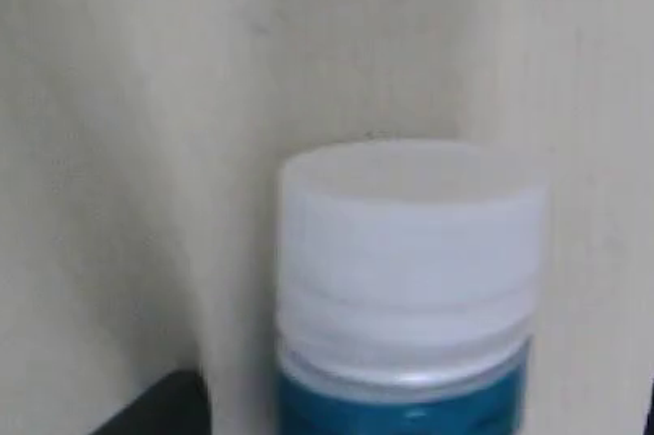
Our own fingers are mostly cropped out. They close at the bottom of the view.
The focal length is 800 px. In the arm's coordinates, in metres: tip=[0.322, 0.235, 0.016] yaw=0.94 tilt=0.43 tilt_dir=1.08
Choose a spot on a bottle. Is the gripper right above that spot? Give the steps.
Bottle: pixel (408, 377)
Where the gripper would land: (436, 424)
Error right in the picture ≈ -0.010 m
Error up in the picture ≈ 0.017 m
Picture right, in the arm's axes = (cos(yaw), sin(yaw)) = (cos(0.94), sin(0.94)) = (0.590, 0.808)
Picture up, in the arm's axes = (-sin(yaw), cos(yaw)) = (-0.808, 0.590)
Move = error right · picture right + error up · picture up = -0.010 · (0.590, 0.808) + 0.017 · (-0.808, 0.590) = (-0.020, 0.002) m
Goal = tip + move = (0.322, 0.235) + (-0.020, 0.002) = (0.302, 0.237) m
Length of the move = √((-0.020)² + 0.002²) = 0.02010 m
Lined up (within 0.02 m)? 0.02010 ≥ 0.02, so no
